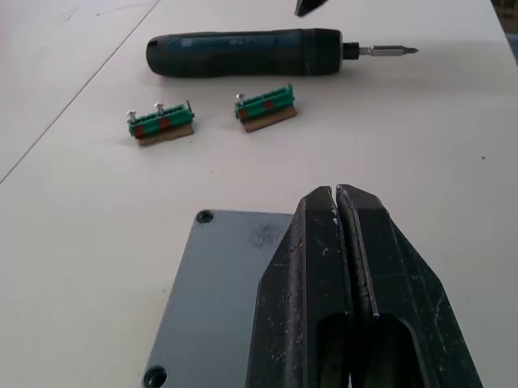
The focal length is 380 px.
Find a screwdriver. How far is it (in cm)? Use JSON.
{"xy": [288, 52], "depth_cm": 31.7}
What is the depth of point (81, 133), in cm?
30.2
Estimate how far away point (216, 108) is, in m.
0.314
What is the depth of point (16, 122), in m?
0.318
